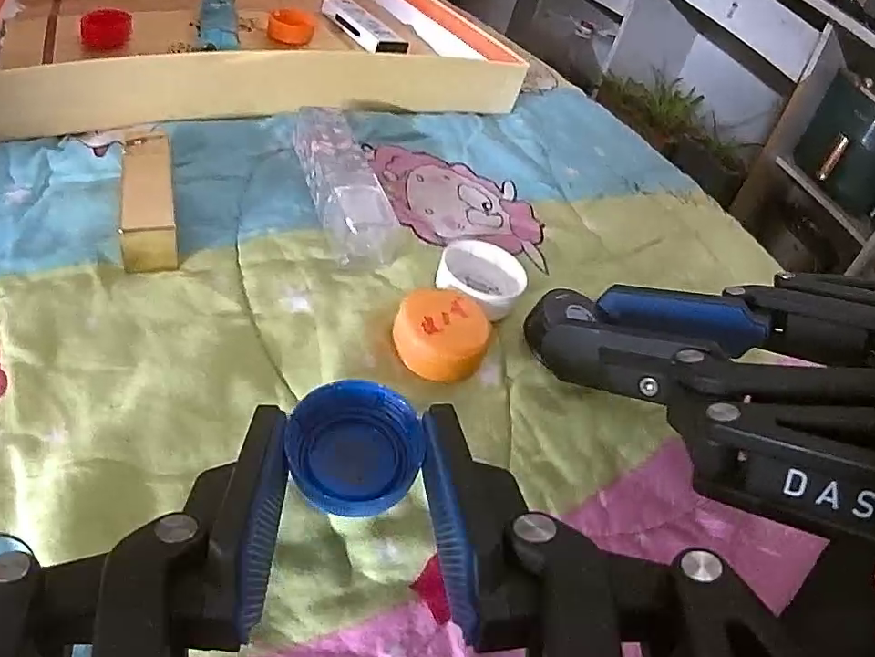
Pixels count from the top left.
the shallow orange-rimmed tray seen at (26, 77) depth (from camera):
18.9 cm
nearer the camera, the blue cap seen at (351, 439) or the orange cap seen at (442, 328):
the blue cap
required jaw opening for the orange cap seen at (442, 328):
2.9 cm
